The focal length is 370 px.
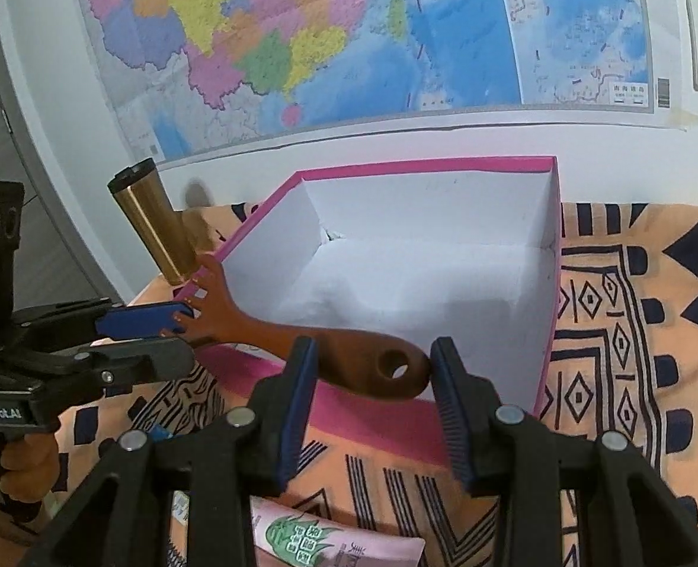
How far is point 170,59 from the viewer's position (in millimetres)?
442

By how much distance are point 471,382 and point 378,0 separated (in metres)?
0.348

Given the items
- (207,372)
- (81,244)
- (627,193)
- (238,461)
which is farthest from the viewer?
(81,244)

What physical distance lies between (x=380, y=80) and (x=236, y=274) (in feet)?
0.813

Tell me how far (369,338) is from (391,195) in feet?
0.918

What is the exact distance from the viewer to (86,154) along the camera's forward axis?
2.702ft

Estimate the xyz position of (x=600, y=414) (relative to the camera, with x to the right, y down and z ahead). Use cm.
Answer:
(17.3, 9.6, 19.8)

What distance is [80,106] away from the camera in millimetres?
681

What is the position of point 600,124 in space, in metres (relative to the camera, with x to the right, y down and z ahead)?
(0.229, -0.142, 0.251)

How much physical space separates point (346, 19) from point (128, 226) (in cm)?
95.3

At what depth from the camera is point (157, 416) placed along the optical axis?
0.337m

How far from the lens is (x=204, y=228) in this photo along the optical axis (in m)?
0.608

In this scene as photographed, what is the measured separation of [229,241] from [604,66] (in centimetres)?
38.8

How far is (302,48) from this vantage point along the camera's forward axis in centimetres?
34.6

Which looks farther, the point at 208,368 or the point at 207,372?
the point at 207,372

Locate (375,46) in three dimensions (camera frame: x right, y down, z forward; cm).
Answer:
(2.4, -23.6, 30.9)

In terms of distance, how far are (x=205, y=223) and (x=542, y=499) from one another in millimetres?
638

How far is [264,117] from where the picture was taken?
0.440m

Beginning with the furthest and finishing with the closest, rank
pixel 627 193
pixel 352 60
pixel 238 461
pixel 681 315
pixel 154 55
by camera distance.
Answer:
pixel 154 55
pixel 352 60
pixel 627 193
pixel 681 315
pixel 238 461

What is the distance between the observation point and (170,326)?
0.604 feet

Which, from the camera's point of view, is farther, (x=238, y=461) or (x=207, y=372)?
(x=207, y=372)

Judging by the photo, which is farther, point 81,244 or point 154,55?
point 81,244

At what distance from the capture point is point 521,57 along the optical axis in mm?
251
